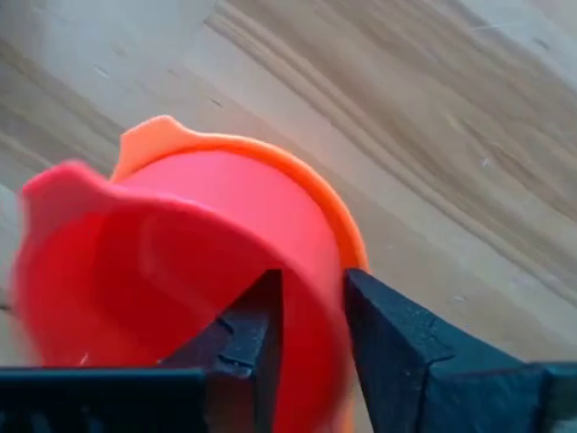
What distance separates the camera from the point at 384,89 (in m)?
0.151

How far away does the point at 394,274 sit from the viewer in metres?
0.164

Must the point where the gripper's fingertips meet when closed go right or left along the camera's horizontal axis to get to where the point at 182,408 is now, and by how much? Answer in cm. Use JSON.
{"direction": "left", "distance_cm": 1.8}

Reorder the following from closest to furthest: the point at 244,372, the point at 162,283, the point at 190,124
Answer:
1. the point at 244,372
2. the point at 162,283
3. the point at 190,124

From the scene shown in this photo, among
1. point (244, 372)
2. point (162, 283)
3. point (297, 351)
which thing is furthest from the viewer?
point (162, 283)

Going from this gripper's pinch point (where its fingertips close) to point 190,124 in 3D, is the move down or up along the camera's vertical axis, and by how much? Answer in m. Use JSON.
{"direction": "up", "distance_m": 0.056}

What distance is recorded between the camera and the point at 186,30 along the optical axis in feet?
0.497

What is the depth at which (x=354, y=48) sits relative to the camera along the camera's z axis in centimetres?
14.9

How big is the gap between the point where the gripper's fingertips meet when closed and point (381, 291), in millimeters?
25

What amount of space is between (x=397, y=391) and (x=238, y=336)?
0.031 m

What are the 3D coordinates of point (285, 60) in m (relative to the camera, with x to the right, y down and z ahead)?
(-0.001, -0.060, 0.151)

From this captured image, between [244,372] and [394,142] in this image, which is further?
[394,142]

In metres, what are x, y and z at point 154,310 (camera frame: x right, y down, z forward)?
(-0.046, 0.032, 0.132)

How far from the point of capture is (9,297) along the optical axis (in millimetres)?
179

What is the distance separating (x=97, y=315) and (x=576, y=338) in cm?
18.7

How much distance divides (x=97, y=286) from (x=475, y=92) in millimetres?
151

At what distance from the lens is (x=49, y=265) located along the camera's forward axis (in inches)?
4.29

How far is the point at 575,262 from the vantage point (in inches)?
6.22

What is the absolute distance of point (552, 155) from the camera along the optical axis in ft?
0.495

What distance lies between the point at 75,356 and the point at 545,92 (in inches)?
7.33

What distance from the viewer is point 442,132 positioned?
0.499 ft

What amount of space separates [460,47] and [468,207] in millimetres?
61

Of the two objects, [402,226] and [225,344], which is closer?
[225,344]

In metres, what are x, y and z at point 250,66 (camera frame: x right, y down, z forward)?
(-0.015, -0.059, 0.152)

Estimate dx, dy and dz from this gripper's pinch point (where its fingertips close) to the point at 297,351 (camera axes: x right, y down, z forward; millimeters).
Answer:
(-5, 21, 6)

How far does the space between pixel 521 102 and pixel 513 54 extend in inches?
0.70

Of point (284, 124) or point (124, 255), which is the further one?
point (284, 124)
